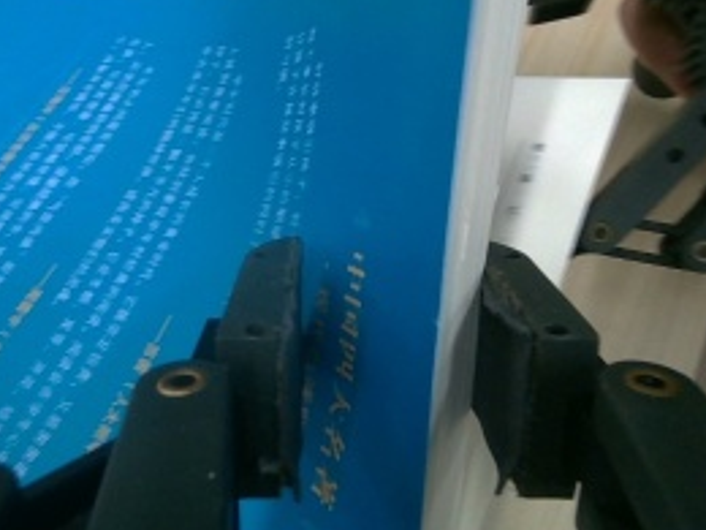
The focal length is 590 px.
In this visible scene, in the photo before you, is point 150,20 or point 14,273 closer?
point 14,273

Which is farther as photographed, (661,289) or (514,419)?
(661,289)

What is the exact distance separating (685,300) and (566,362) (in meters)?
0.178

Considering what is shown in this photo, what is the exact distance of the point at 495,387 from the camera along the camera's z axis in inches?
3.46

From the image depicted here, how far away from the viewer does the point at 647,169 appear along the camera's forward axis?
0.159m

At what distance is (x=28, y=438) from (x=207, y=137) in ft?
0.397

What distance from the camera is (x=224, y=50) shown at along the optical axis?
23.8cm

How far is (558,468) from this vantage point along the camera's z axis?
7.8cm

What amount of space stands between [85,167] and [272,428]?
0.176m

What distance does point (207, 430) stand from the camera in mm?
61

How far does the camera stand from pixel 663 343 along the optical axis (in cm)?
21.5

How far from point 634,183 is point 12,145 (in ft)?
0.707

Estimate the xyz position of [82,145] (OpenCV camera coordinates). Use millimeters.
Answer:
(-104, -46, 220)

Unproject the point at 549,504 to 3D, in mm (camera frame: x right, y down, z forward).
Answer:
(62, 75, 190)

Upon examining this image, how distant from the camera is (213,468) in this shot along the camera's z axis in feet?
0.181

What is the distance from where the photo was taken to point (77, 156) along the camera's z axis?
0.714ft

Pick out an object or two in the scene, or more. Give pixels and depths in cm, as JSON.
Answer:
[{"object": "blue cover", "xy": [88, 169], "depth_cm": 21.6}]

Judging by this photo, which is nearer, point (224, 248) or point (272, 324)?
point (272, 324)
